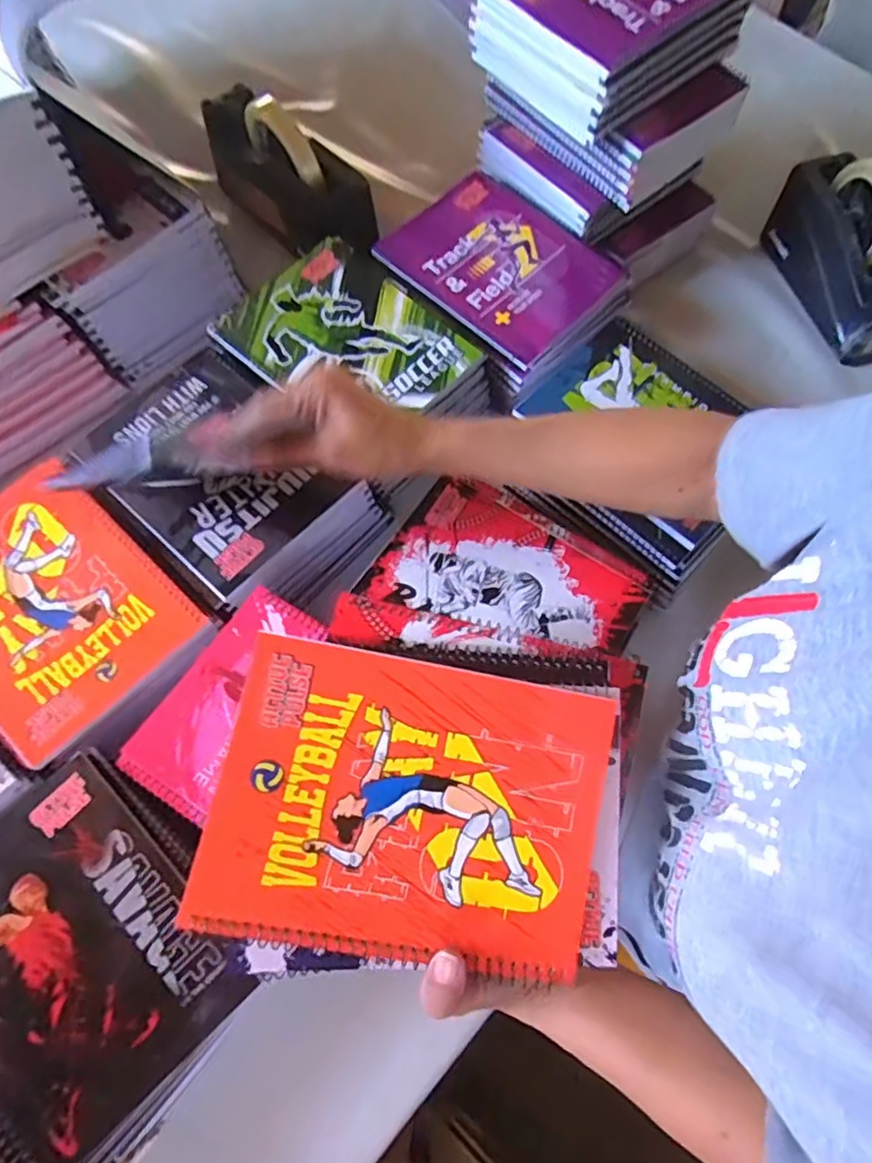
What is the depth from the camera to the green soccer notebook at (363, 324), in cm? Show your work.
Edge pixels: (273, 279), (427, 409)
Real size across the view ≈ 18.0 cm
Size in pixels = √((427 − 273)² + (409 − 279)²) = 202 px
Focal length ≈ 600 px
Depth = focal length × real size / size in pixels = 600 × 18.0 / 202 = 53.5 cm
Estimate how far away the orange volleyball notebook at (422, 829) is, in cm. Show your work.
Edge pixels: (215, 786), (595, 846)
Real size across the view ≈ 20.7 cm
Size in pixels = √((595 − 215)² + (846 − 786)²) = 385 px
Depth = focal length × real size / size in pixels = 600 × 20.7 / 385 = 32.3 cm
